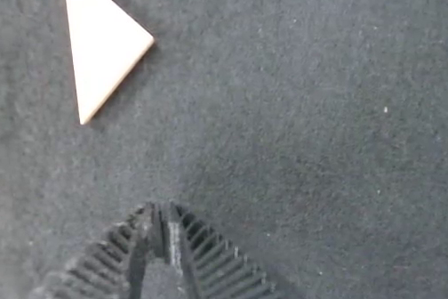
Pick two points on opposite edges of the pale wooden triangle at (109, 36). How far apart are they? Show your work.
Real span ≈ 2.3 cm
Edges: (70, 41), (148, 32)
Span in pixels = √((148 - 70)² + (41 - 32)²) = 79 px
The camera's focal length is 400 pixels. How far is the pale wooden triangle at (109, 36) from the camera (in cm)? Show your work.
Depth = focal length · real span / span in pixels = 400 · 2.3 / 79 = 11.6 cm
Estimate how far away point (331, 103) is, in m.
0.134
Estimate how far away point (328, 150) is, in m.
0.136
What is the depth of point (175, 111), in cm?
13.3
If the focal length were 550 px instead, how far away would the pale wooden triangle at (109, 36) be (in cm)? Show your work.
Depth = focal length · real span / span in pixels = 550 · 2.3 / 79 = 16.0 cm
